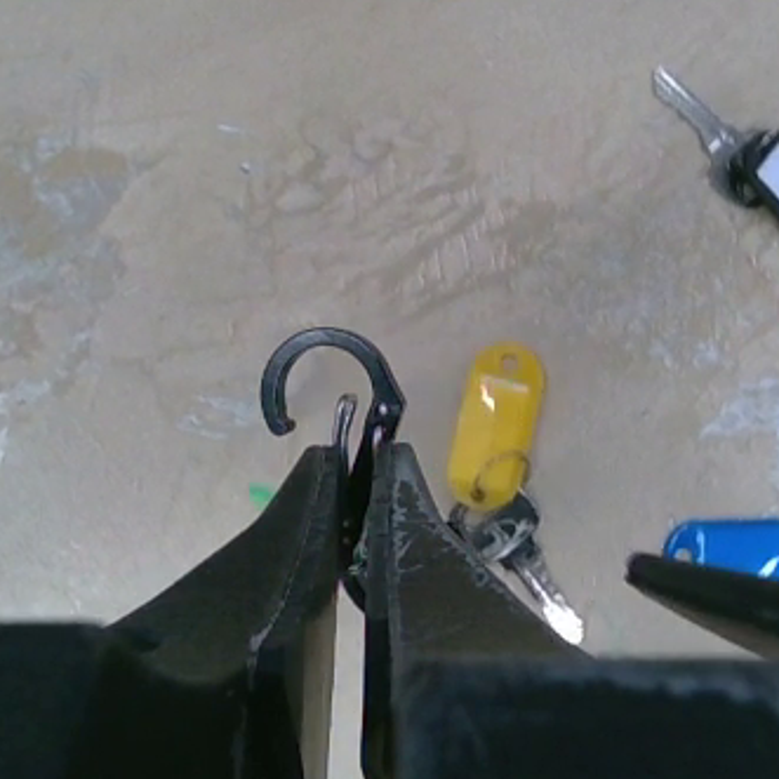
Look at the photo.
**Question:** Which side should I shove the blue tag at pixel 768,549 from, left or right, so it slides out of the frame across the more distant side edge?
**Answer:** right

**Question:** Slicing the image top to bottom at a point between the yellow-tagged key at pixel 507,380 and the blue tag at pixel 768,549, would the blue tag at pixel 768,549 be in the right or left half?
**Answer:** right

